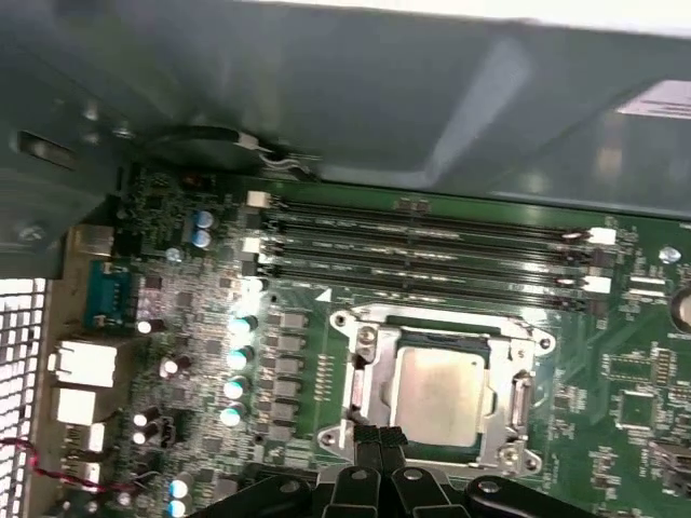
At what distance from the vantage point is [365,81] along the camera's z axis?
0.333ft

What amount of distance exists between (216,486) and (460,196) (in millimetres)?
174

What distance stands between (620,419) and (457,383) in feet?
0.259

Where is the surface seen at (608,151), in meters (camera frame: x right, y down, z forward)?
(0.077, -0.033, 0.123)

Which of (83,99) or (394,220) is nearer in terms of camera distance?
(83,99)

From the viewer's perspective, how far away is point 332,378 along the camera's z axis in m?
0.199

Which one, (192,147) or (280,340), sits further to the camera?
(280,340)

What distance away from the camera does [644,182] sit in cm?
15.1

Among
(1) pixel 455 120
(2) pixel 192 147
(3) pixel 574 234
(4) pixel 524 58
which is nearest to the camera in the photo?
(4) pixel 524 58

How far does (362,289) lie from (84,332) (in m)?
0.126

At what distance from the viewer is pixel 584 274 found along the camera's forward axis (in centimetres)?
18.5

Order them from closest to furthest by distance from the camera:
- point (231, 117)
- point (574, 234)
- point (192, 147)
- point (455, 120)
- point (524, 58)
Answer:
point (524, 58)
point (455, 120)
point (231, 117)
point (192, 147)
point (574, 234)

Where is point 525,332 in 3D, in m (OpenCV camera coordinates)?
(0.082, 0.031, 0.193)

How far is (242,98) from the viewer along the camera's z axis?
4.86 inches

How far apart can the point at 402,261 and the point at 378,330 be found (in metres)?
0.033

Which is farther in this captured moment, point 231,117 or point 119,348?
point 119,348

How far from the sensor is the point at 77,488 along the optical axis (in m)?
0.190

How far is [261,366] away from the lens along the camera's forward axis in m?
0.201

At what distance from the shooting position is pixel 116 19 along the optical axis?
0.086 meters

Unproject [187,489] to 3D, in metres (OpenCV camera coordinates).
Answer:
(-0.071, 0.102, 0.193)

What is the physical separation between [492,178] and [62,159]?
0.491 feet

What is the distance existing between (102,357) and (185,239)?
6.3 centimetres

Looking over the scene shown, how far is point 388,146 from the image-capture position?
0.149m
